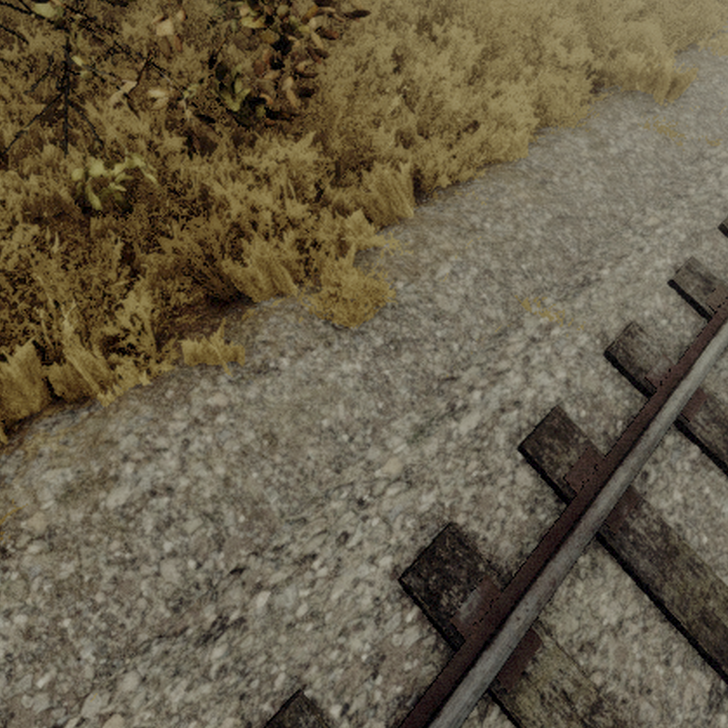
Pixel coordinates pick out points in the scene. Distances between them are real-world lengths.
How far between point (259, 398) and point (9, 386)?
1.40 metres

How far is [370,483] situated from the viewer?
3.09 metres

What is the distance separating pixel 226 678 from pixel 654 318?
3545mm

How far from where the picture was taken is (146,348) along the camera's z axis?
331cm

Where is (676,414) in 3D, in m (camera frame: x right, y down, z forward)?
(1.91, 0.28, 3.47)

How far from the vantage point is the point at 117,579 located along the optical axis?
2.66 metres

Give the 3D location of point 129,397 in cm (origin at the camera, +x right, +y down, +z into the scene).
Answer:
(-130, 16, 312)

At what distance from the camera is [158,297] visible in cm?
379

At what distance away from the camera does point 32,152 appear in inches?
148

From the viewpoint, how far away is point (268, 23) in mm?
3189

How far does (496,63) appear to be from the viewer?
5360 mm

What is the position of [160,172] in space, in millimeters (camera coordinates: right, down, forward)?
(-1439, -1366, 3788)

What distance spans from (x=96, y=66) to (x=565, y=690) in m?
4.74

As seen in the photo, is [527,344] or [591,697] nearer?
[591,697]

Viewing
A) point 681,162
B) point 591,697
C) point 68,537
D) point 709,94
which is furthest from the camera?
point 709,94

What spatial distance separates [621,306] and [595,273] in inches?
13.2

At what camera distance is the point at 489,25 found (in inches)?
207

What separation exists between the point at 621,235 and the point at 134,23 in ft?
14.2

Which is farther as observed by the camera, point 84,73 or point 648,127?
point 648,127

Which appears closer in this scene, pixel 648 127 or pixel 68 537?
pixel 68 537

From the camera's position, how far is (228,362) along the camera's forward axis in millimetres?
3279

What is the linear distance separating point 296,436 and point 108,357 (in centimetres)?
126

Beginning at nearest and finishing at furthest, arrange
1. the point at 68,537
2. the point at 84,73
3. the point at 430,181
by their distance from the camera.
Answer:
the point at 68,537 < the point at 84,73 < the point at 430,181
